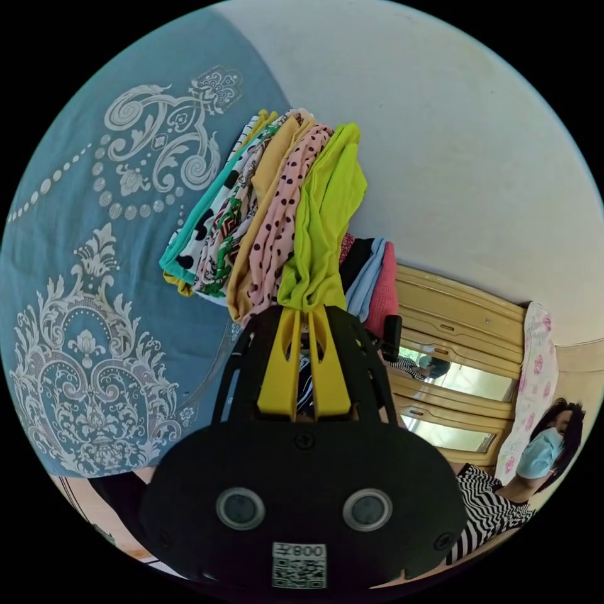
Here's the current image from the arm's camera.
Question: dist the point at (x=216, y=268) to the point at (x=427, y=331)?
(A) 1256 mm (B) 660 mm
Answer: A

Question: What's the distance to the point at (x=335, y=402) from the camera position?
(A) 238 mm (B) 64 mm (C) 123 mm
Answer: B

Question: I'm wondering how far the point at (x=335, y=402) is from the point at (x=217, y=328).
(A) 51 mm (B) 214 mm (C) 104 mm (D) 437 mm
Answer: D

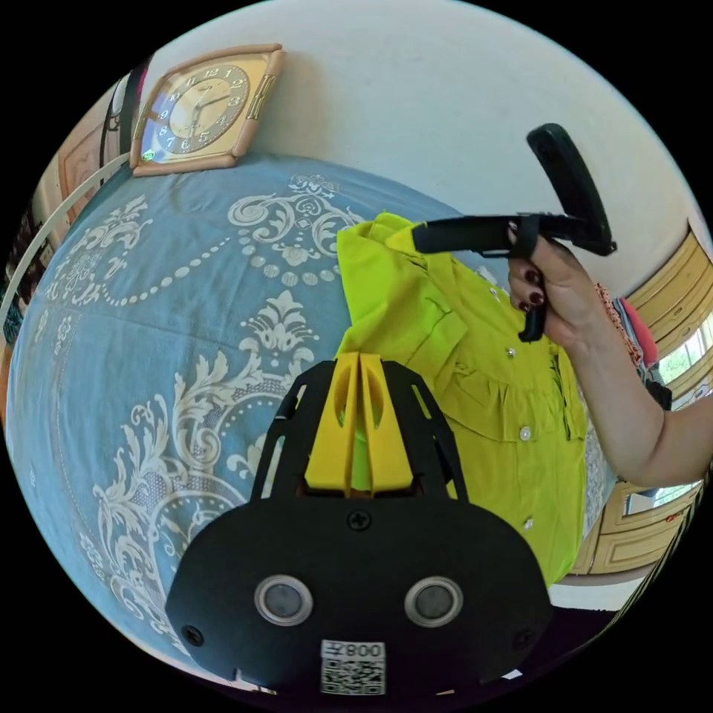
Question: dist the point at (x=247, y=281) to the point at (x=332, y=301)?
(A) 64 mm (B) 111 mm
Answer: B

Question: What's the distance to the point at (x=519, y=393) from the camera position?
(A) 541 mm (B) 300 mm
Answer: B

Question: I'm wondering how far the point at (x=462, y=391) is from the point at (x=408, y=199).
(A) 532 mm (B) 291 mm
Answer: A

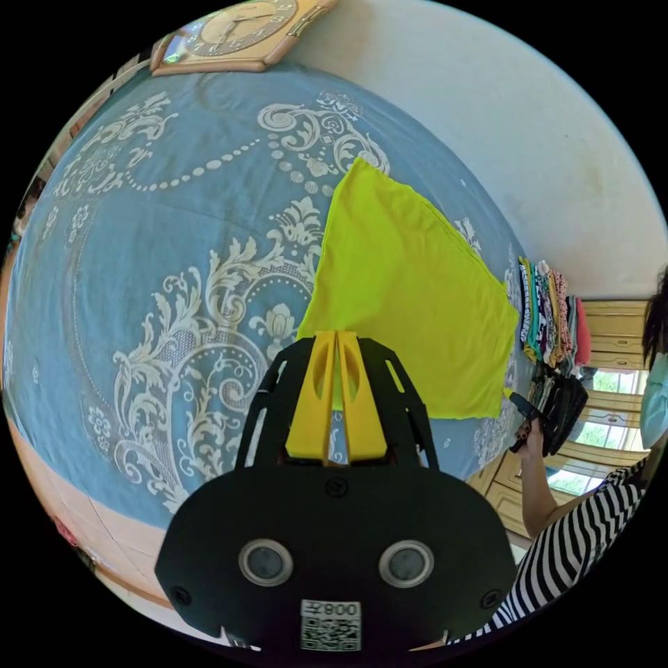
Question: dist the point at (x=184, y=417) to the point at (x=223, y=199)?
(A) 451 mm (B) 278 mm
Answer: B

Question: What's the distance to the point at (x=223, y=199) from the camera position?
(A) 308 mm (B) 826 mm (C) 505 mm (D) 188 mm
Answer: D

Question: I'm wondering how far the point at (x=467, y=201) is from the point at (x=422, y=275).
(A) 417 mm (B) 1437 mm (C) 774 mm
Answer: A

